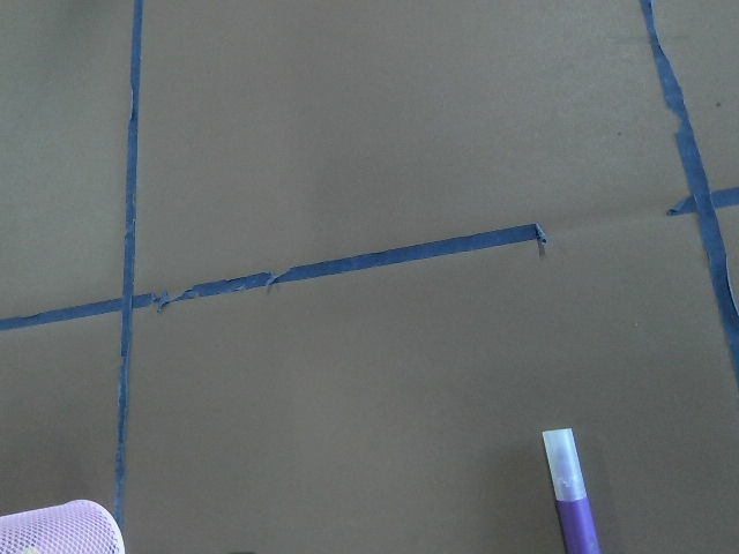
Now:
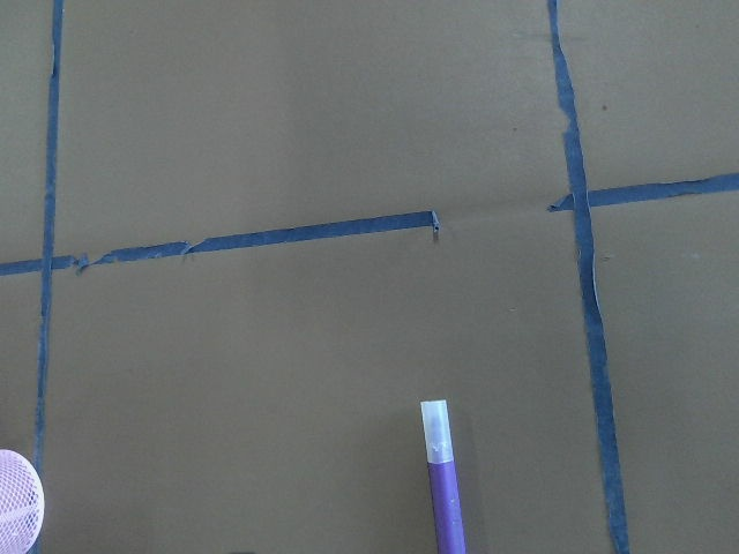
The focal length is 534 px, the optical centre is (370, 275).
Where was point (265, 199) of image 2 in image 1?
[351, 223]
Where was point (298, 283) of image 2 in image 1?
[392, 308]
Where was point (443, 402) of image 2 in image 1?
[569, 430]
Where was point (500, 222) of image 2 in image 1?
[613, 230]
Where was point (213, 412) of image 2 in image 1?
[306, 452]
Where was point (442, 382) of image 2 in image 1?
[564, 408]
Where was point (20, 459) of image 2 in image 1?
[100, 510]
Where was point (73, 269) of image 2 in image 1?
[154, 307]
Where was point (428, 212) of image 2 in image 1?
[532, 226]
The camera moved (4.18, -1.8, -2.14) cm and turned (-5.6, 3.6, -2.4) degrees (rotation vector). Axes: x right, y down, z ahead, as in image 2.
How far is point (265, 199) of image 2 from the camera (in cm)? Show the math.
Same point in image 1: (351, 223)
Lens distortion: small
Without the rotation = (351, 223) rotated by (5.6, -3.6, 2.4) degrees = (320, 168)
Parallax in x = 320 - 265 = 55 px
Pixels from centre = 320 - 370 = -50 px
Depth = (focal length * move right - pixels from centre * move ahead) / parallax = (534 * 4.18 - (-50) * (-2.14)) / 55 = (2232.12 - 107) / 55 = 2125.12 / 55 = 38.6 cm
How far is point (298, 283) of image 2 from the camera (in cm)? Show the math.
Same point in image 1: (392, 308)
Lens distortion: small
Without the rotation = (392, 308) rotated by (5.6, -3.6, 2.4) degrees = (358, 256)
Parallax in x = 358 - 298 = 60 px
Pixels from centre = 358 - 370 = -12 px
Depth = (focal length * move right - pixels from centre * move ahead) / parallax = (534 * 4.18 - (-12) * (-2.14)) / 60 = (2232.12 - 25.68) / 60 = 2206.44 / 60 = 36.8 cm
